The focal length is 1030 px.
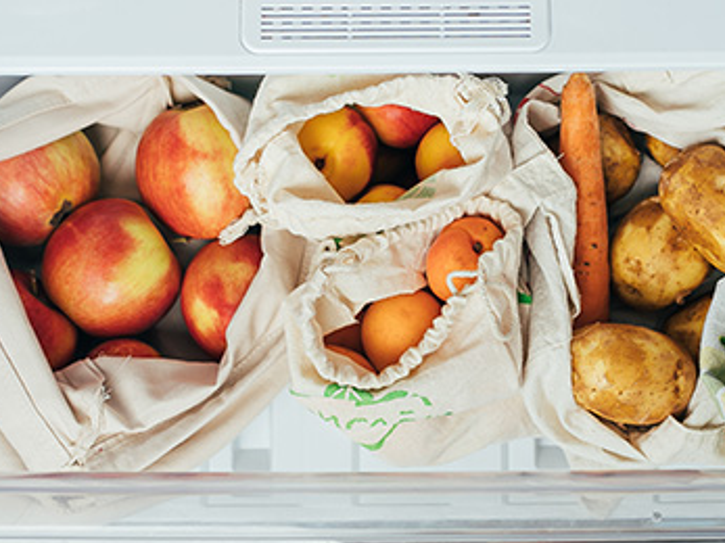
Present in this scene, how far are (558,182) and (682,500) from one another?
0.81 ft

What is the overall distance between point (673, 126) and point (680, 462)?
250 mm

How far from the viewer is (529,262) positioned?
0.78 meters

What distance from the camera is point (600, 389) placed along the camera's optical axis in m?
0.71

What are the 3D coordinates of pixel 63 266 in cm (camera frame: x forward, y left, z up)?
(79, 23, 0)

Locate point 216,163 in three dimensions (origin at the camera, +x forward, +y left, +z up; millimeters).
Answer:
(780, 110, 81)

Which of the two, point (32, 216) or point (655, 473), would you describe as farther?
point (32, 216)

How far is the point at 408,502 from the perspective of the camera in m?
0.64

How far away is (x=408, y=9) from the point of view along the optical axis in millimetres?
545

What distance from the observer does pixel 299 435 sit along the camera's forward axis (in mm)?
802

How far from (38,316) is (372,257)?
26 cm

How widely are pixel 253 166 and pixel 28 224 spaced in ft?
0.63

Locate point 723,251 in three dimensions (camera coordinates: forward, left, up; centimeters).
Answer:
(73, -26, 1)

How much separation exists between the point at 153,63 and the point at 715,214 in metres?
0.41

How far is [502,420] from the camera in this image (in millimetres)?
763

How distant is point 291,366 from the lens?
0.72m

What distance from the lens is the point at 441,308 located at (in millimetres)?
767

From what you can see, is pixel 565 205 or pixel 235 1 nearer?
pixel 235 1

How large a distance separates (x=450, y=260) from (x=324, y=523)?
203mm

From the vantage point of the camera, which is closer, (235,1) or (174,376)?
(235,1)

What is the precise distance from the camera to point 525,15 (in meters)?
0.54
